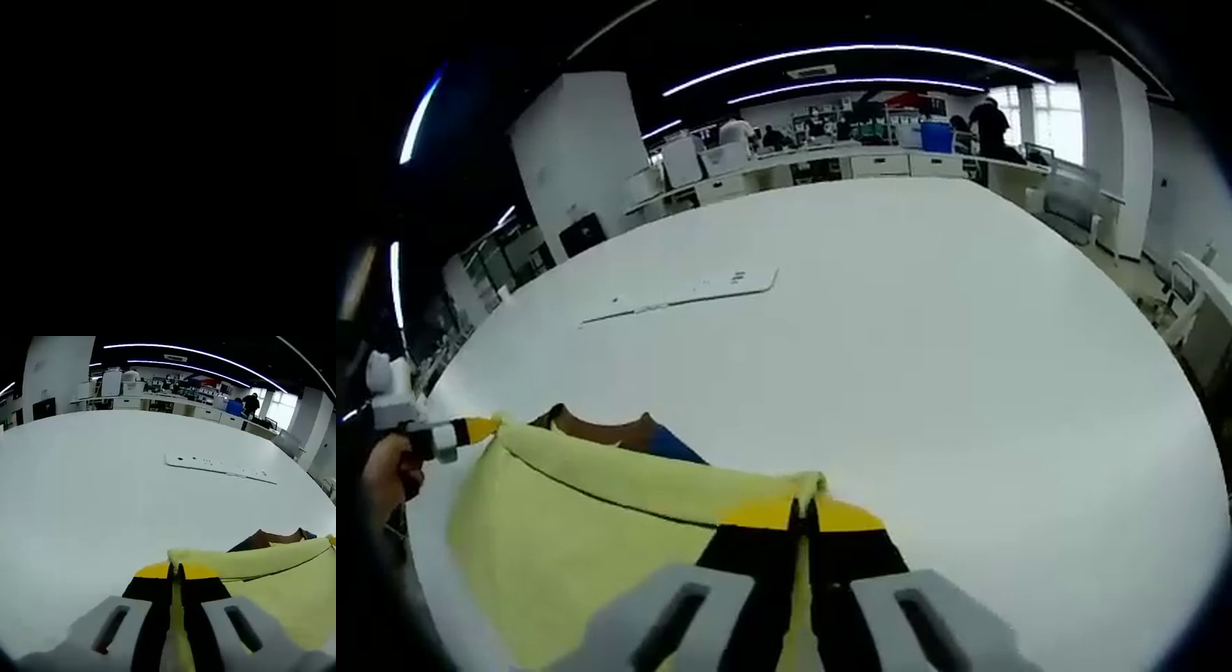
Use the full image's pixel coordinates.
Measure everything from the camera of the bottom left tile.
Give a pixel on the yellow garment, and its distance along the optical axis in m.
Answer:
[279,577], 0.120 m

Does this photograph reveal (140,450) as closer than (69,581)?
No

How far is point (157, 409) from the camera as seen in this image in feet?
12.68

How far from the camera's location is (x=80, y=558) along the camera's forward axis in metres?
0.12

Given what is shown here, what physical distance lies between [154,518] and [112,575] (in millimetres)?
83

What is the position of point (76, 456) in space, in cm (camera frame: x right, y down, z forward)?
(-19.5, -9.8, 25.9)

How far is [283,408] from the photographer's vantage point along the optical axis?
3.22m

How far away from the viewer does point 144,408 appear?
6.351ft

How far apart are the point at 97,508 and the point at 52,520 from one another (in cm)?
6.6

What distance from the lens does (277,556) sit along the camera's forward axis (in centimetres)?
13.3

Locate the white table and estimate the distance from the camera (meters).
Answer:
(69, 497), 0.179 meters

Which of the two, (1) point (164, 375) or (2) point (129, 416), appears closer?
(2) point (129, 416)

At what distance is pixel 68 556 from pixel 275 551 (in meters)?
0.23

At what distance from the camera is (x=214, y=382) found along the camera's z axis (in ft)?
14.39

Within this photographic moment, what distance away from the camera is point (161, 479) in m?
0.24

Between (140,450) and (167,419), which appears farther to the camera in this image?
(167,419)

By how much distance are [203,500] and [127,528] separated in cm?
11.4

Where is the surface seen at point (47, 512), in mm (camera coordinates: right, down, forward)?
(-165, 12, 153)

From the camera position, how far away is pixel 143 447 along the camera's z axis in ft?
1.03
